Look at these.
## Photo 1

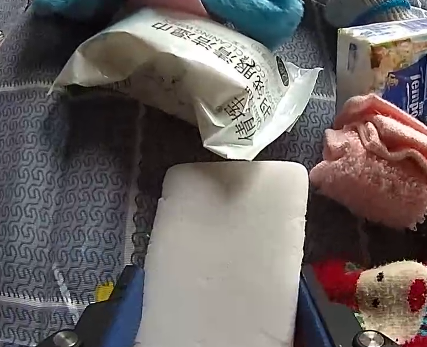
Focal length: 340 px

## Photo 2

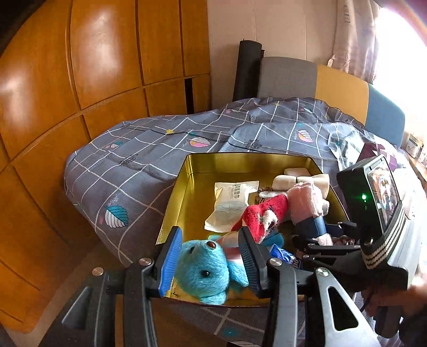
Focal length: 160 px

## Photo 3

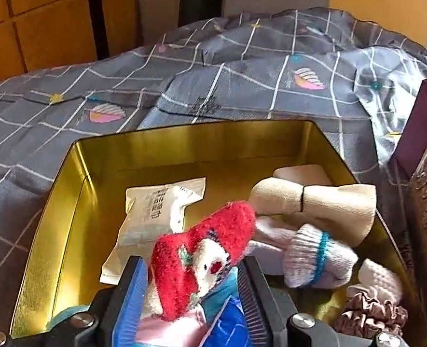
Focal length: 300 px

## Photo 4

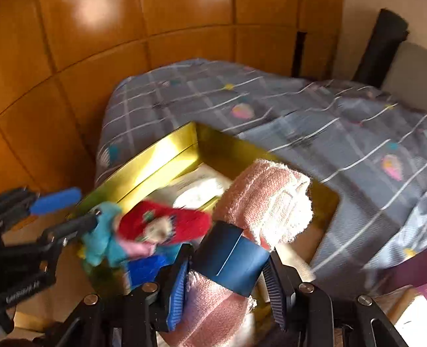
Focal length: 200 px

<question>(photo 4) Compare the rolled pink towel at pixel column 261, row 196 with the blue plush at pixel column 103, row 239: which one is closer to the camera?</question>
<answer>rolled pink towel</answer>
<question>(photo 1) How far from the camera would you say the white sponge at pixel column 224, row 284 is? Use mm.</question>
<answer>108</answer>
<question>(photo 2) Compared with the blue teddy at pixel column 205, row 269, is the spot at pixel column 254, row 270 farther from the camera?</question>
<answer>No.</answer>
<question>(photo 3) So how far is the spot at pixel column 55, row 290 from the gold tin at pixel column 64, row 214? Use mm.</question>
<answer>77</answer>
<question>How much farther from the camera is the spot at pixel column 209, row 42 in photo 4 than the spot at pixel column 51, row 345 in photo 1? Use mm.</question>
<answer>701</answer>
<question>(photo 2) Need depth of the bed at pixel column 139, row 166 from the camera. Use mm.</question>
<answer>412</answer>
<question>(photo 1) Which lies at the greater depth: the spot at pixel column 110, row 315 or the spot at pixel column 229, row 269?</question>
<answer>spot at pixel column 229, row 269</answer>
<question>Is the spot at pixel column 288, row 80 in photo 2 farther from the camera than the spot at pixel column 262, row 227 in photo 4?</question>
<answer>Yes.</answer>
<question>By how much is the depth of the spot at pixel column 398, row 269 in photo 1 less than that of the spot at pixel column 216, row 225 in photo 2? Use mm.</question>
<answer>133</answer>
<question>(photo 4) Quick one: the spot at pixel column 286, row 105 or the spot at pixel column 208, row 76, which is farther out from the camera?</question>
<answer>spot at pixel column 208, row 76</answer>
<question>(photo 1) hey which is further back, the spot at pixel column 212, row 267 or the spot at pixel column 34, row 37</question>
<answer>spot at pixel column 34, row 37</answer>
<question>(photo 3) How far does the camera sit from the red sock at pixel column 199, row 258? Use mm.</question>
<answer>172</answer>
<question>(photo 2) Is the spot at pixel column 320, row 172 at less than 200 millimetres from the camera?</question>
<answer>No.</answer>
